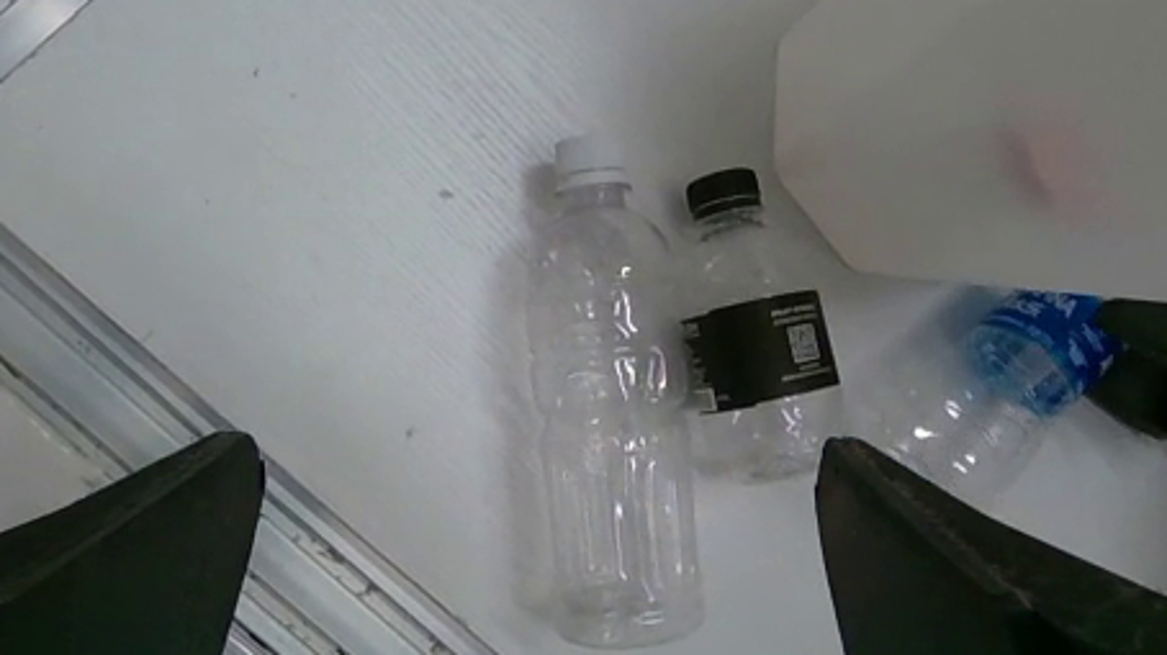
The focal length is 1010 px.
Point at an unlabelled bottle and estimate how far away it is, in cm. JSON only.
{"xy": [607, 358], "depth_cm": 41.0}
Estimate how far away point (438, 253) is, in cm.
43.8
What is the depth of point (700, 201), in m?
0.443
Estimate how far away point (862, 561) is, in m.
0.127
